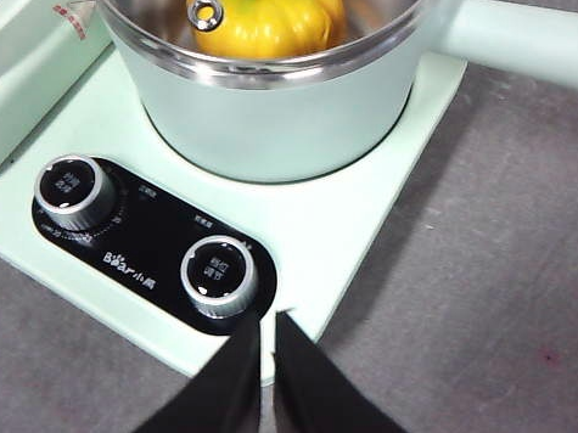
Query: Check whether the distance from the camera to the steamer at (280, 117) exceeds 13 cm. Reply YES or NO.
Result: YES
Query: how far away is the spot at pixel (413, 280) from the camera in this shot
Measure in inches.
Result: 12.4 in
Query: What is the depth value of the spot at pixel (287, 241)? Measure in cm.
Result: 26.6 cm
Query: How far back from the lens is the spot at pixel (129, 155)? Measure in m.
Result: 0.287 m
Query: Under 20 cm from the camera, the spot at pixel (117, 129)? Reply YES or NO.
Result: NO
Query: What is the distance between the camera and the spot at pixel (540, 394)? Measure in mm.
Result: 288 mm
